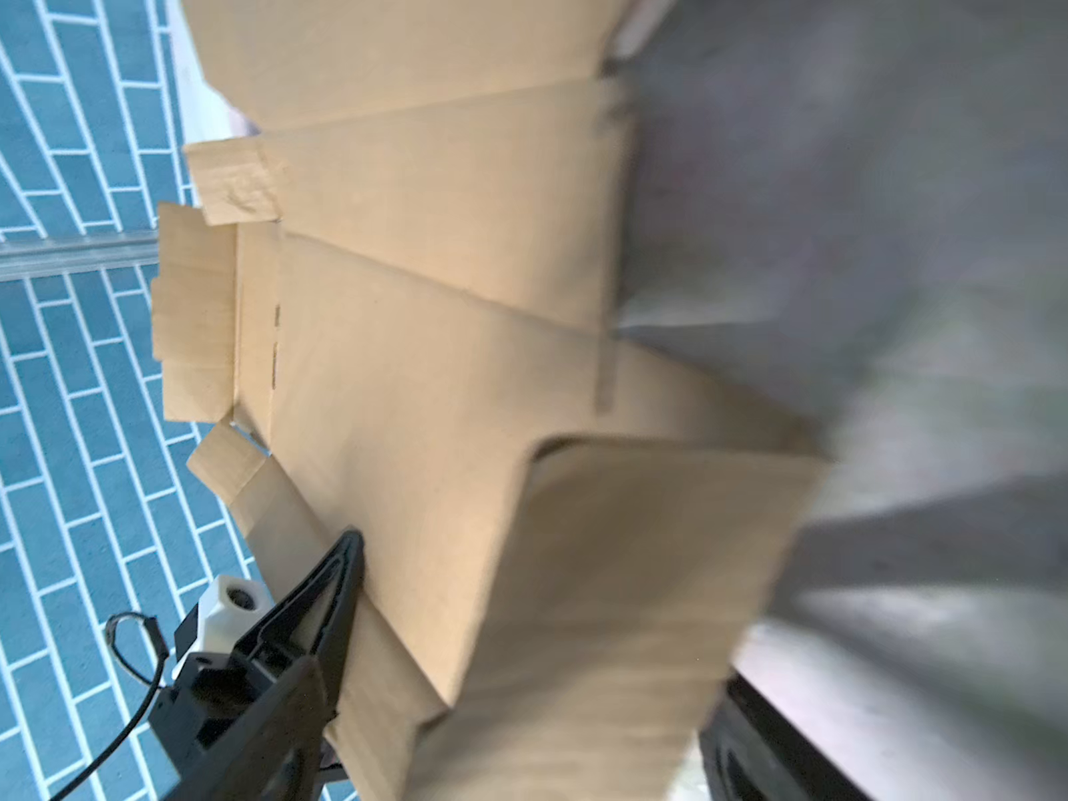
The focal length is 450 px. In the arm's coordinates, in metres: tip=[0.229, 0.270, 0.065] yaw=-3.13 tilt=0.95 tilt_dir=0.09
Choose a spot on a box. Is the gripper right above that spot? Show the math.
Box: pixel (444, 190)
Spot straight below the gripper: (654, 558)
Gap right in the picture ≈ -0.068 m
Gap up in the picture ≈ 0.080 m
Picture right, in the arm's axes = (cos(yaw), sin(yaw)) = (cos(-3.13), sin(-3.13)) = (-1.000, -0.012)
Picture up, in the arm's axes = (-sin(yaw), cos(yaw)) = (0.012, -1.000)
Move = gap right × picture right + gap up × picture up = -0.068 × (-1.000, -0.012) + 0.080 × (0.012, -1.000) = (0.069, -0.079) m
Goal = tip + move = (0.229, 0.270) + (0.069, -0.079) = (0.298, 0.191) m
Distance to move = √(0.069² + (-0.079)²) = 0.105 m
Lined up (within 0.02 m)? 0.105 ≥ 0.02, so no
